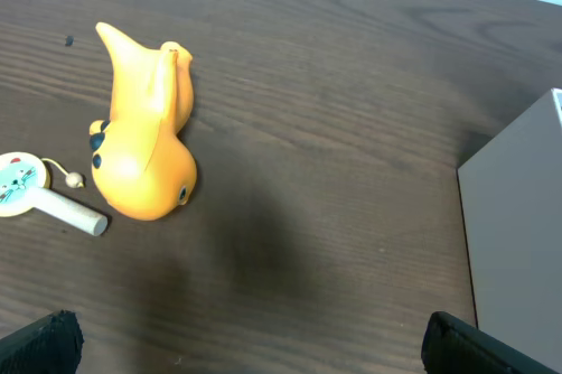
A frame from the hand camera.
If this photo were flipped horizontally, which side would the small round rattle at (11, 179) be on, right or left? right
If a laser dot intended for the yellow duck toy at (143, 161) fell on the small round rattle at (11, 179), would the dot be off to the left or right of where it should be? left
